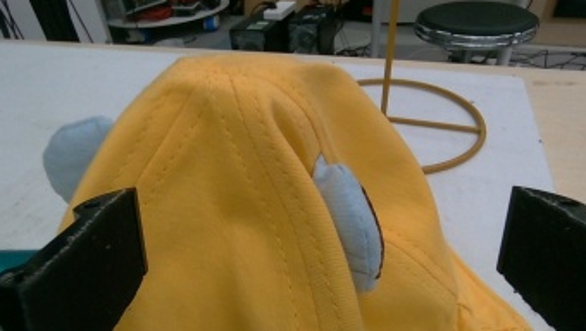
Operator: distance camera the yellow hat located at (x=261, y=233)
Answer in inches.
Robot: It's roughly 4.1 inches from the lens.
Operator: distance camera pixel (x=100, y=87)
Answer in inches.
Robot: It's roughly 16.8 inches from the lens.
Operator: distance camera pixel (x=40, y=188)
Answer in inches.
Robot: It's roughly 10.7 inches from the lens.
